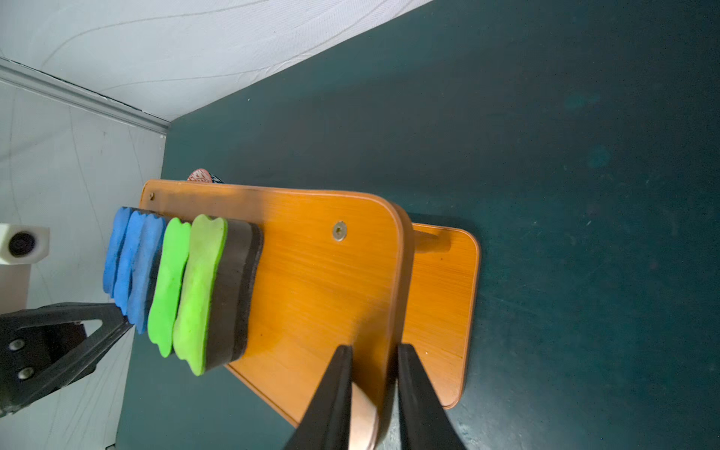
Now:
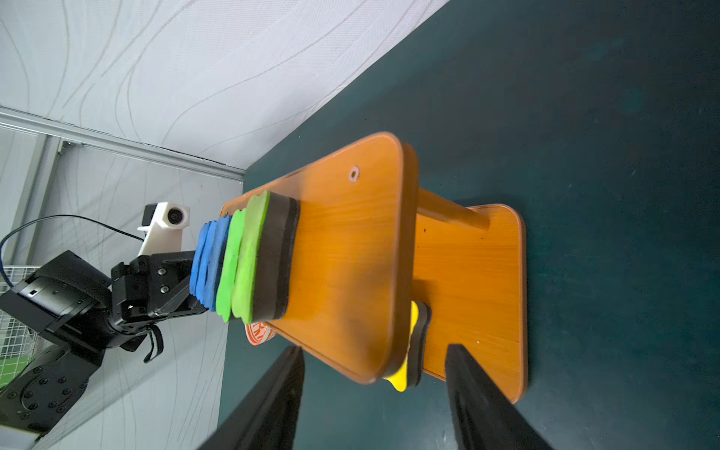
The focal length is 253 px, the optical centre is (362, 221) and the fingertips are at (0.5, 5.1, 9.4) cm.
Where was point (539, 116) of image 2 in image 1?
[514, 151]
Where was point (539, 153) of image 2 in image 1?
[508, 186]
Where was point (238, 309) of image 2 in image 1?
[183, 352]
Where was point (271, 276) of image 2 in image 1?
[228, 319]
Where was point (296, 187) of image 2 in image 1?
[256, 209]
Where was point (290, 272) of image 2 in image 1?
[250, 312]
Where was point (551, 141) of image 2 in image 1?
[522, 178]
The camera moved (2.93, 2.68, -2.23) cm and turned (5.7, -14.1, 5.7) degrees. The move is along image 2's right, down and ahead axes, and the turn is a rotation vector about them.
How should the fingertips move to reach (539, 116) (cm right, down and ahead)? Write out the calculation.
In image 1: (514, 151)
Lens distortion: small
Without the rotation = (514, 151) rotated by (-5.7, 14.1, -5.7) degrees = (600, 146)
Parallax in x = 600 − 539 = 61 px
Pixels from centre = 600 − 362 = 238 px
Depth = (focal length × move right − pixels from centre × move ahead) / parallax = (253 × 2.93 − 238 × (-2.23)) / 61 = (741.29 − (-530.74)) / 61 = 1272.03 / 61 = 20.9 cm
Right of the camera ≈ 14.6 cm
Down from the camera ≈ -8.1 cm
From the fingertips = (right, down, depth) − fingertips = (14.6, -8.1, 20.9) − (0.5, 5.1, 9.4) = (14.1, -13.2, 11.5) cm
Would the fingertips close on that exact spot? no
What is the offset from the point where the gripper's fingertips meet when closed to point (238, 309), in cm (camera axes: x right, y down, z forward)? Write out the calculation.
In image 1: (183, 352)
Lens distortion: small
Without the rotation = (183, 352) rotated by (-5.7, 14.1, -5.7) degrees = (270, 380)
Parallax in y = 380 − 309 = 71 px
Pixels from centre = 380 − 221 = 159 px
Depth = (focal length × move down − pixels from centre × move ahead) / parallax = (253 × 2.68 − 159 × (-2.23)) / 71 = (678.04 − (-354.57)) / 71 = 1032.61 / 71 = 14.5 cm
Right of the camera ≈ -7.2 cm
Down from the camera ≈ 4.7 cm
From the fingertips = (right, down, depth) − fingertips = (-7.2, 4.7, 14.5) − (0.5, 5.1, 9.4) = (-7.7, -0.4, 5.1) cm
Would the fingertips close on that exact spot? no
